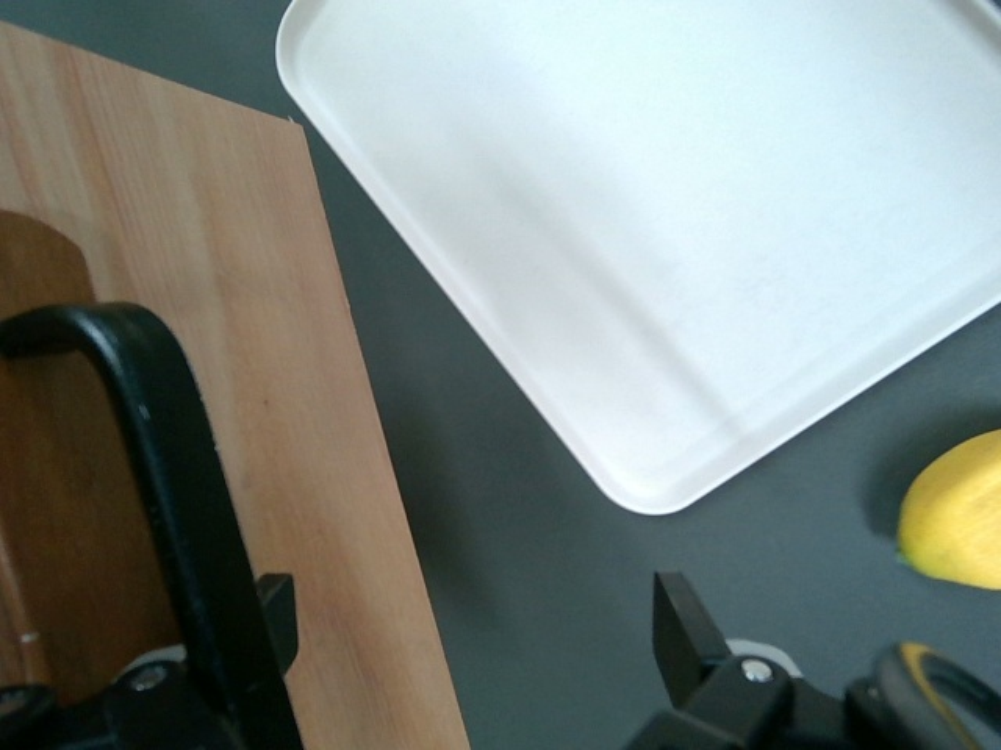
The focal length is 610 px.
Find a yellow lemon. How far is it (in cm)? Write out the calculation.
Pixel: (950, 511)
Edges: (949, 452), (949, 578)
Apparent span = 578 - 452 = 126 px
True span ≈ 5.4 cm
Distance from the camera = focal length * true span / apparent span = 610 * 5.4 / 126 = 26.1 cm
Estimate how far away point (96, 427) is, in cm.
12.6
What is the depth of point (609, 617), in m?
0.368
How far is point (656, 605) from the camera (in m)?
0.131
